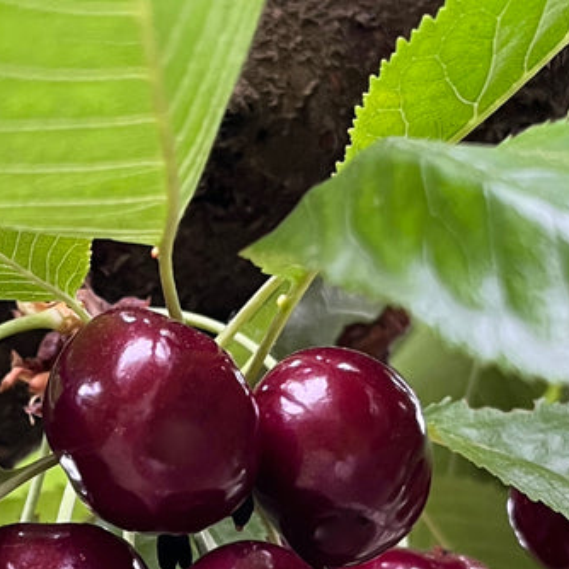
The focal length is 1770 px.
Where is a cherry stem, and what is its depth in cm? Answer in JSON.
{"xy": [16, 327], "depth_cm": 24.1}
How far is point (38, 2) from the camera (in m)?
0.159
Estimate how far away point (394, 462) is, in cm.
19.7
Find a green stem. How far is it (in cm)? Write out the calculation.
Pixel: (276, 326)
Edges: (247, 382), (309, 271)
Size in pixels = sqrt((309 - 247)**2 + (382 - 271)**2) = 127 px
True size ~ 1.5 cm
Distance from the camera = focal length * true size / size in pixels = 1770 * 1.5 / 127 = 20.9 cm
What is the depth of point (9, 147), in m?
0.169
